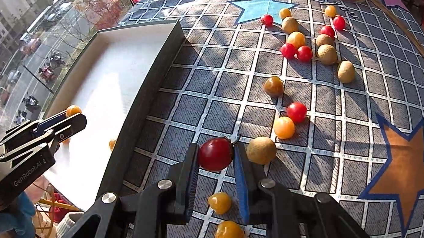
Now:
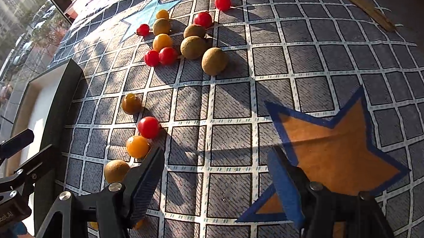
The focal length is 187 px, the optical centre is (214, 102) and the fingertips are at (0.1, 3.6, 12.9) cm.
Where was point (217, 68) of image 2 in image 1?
[349, 78]
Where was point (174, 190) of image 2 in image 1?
[316, 170]
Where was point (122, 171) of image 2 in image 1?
[274, 149]
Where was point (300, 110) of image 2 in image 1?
[393, 124]
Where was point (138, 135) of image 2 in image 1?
[286, 118]
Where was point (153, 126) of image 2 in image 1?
[303, 112]
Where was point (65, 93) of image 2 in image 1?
[168, 54]
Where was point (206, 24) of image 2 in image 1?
[331, 38]
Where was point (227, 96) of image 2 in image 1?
[353, 102]
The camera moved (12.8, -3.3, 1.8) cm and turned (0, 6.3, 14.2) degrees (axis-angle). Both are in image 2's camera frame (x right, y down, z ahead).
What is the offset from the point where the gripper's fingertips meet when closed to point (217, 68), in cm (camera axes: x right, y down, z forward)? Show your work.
Match in image 1: (349, 78)
Lens distortion: too large to triangulate
Estimated depth ≈ 17.8 cm
Right of the camera = (x - centre x) × depth / focal length = (217 - 214) × 17.8 / 187 = 0.3 cm
Down from the camera = (y - centre y) × depth / focal length = (68 - 102) × 17.8 / 187 = -3.2 cm
Offset = (right, down, depth) - fingertips = (0.3, -3.2, 17.8) - (0.1, 3.6, 12.9) = (0.2, -6.8, 4.9) cm
Between the fingers? no
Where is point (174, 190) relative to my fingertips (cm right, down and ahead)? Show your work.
Match in image 1: (316, 170)
Lens distortion: too large to triangulate
Estimated depth ≈ 14.4 cm
Right of the camera ≈ -3.4 cm
Down from the camera ≈ 7.5 cm
Offset = (right, down, depth) - fingertips = (-3.4, 7.5, 14.4) - (0.1, 3.6, 12.9) = (-3.5, 3.9, 1.5) cm
Between the fingers? no
